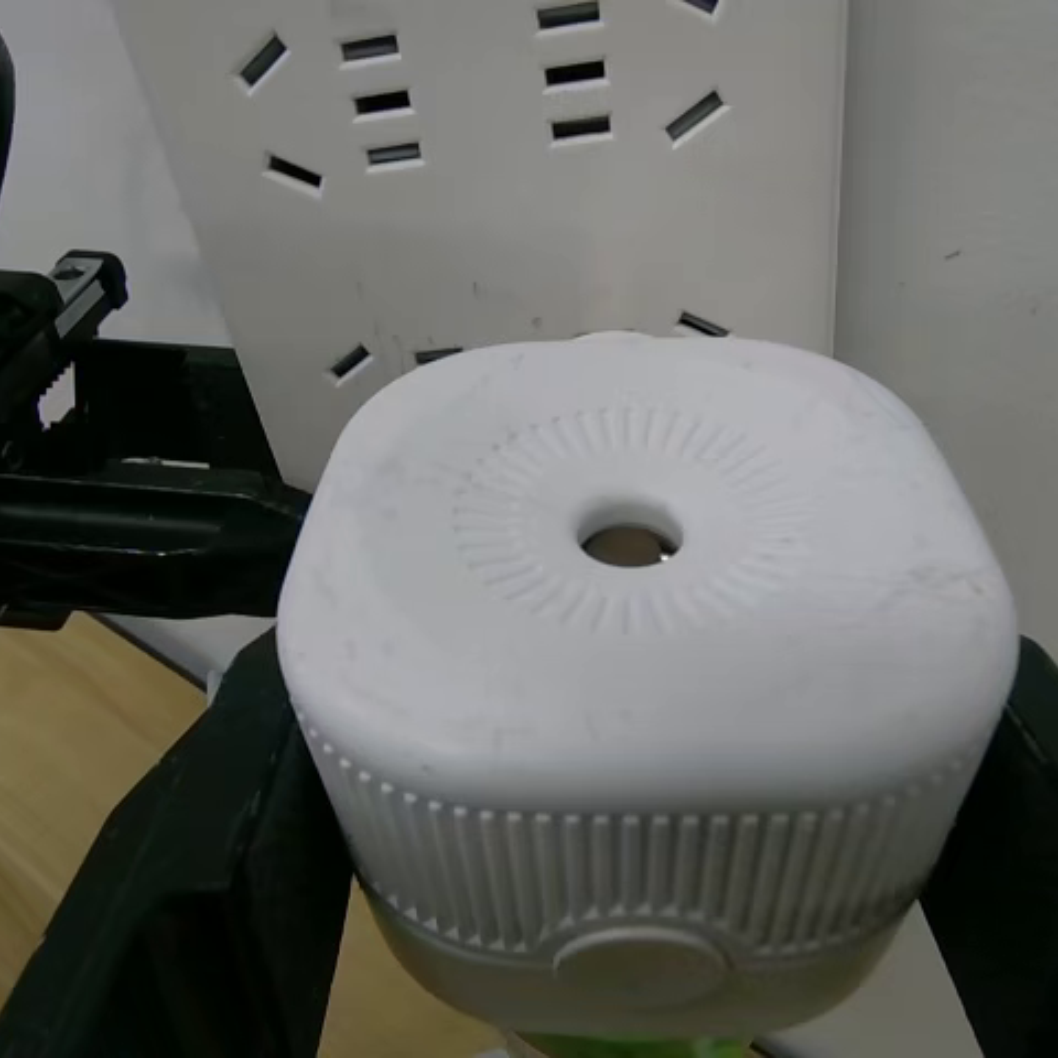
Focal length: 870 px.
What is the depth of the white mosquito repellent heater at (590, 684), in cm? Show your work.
Physical size ≈ 5.2 cm
Endpoints: (286, 676), (1004, 697)
Size in the image = √((1004 - 286)² + (697 - 676)²) = 718 px
Distance from the camera = focal length × physical size / size in the image = 870 × 5.2 / 718 = 6.3 cm
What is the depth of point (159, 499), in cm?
12.5
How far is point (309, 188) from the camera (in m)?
0.105
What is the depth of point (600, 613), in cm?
6.4
